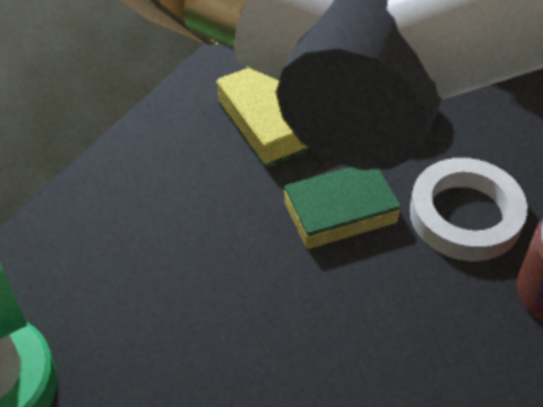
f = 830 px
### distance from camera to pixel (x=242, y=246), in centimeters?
81.4

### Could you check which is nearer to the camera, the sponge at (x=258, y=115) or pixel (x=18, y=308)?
pixel (x=18, y=308)

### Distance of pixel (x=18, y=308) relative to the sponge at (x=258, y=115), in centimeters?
36.1

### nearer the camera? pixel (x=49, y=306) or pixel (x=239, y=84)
pixel (x=49, y=306)

